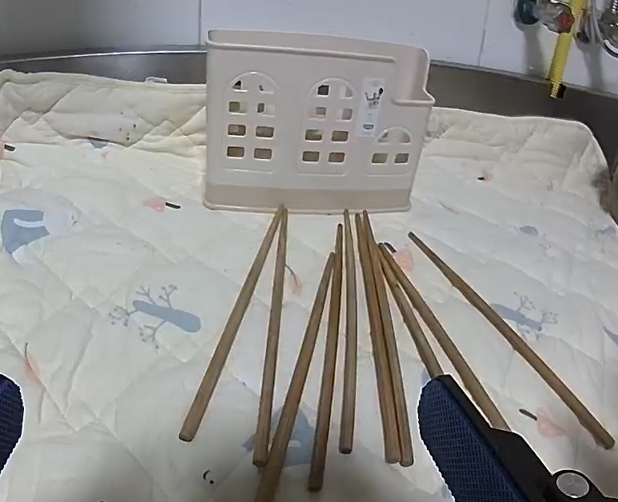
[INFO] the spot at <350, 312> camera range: 327 mm.
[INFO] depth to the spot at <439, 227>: 440 mm.
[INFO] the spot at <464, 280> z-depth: 368 mm.
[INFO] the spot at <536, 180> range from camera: 561 mm.
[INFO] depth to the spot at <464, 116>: 543 mm.
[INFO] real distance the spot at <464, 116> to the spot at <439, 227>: 181 mm.
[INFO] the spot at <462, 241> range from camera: 426 mm.
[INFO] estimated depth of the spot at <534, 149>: 576 mm.
